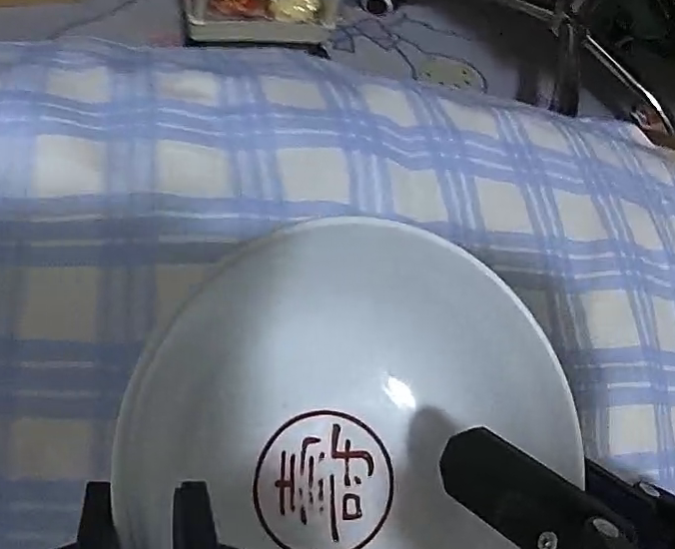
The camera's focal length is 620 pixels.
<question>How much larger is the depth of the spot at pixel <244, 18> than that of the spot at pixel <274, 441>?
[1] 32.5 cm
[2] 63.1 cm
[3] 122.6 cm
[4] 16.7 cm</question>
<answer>2</answer>
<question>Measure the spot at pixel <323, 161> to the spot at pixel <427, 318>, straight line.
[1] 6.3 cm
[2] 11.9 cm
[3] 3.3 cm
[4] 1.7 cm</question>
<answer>2</answer>
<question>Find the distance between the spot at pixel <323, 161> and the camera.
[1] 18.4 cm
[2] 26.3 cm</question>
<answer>2</answer>
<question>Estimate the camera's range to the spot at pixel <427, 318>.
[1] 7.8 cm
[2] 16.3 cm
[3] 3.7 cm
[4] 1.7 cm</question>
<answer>2</answer>
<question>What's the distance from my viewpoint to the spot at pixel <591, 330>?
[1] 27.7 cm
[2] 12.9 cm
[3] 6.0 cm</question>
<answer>1</answer>
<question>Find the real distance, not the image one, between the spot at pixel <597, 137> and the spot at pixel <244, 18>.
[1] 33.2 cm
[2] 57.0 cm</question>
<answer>2</answer>
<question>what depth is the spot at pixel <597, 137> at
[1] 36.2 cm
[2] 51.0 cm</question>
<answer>1</answer>
